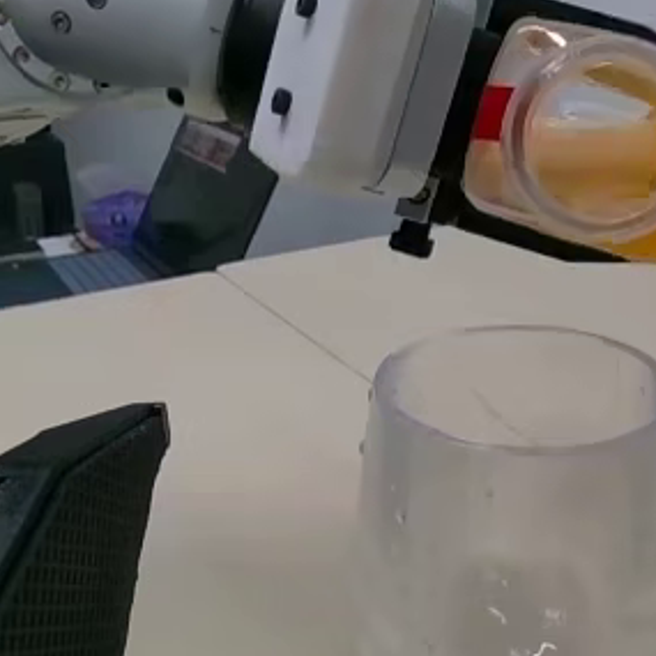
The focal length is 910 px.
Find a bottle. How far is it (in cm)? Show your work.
Pixel: (608, 136)
Opposite edges: (577, 240), (640, 40)
Size in the image = √((640 - 577)² + (240 - 40)²) = 210 px
Actual size ≈ 4.1 cm
Distance = focal length × actual size / size in the image = 910 × 4.1 / 210 = 17.8 cm
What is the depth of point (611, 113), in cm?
18.3
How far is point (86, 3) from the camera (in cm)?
23.2
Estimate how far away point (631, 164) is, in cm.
18.5
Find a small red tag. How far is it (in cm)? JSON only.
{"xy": [496, 97], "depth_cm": 18.7}
